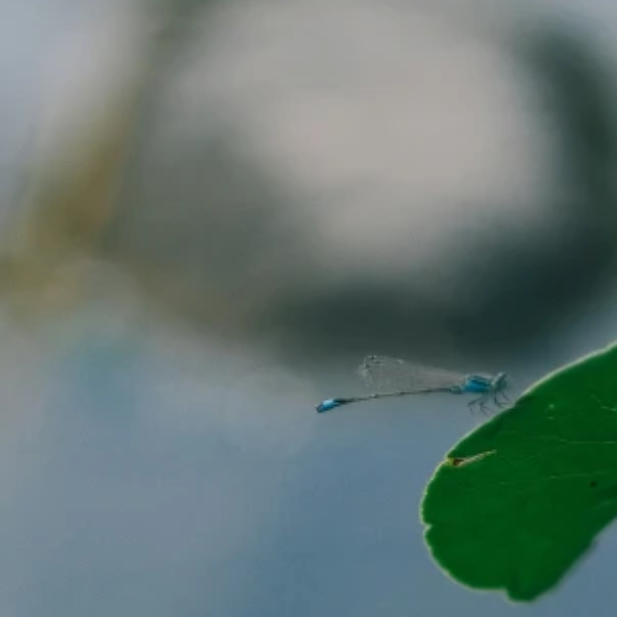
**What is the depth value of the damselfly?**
48.8 centimeters

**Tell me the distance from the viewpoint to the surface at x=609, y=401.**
42.9 centimeters

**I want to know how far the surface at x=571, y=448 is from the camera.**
44.0 centimeters

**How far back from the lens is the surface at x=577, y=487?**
45.1 centimeters

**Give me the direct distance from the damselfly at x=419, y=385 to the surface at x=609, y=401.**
6.6 centimeters

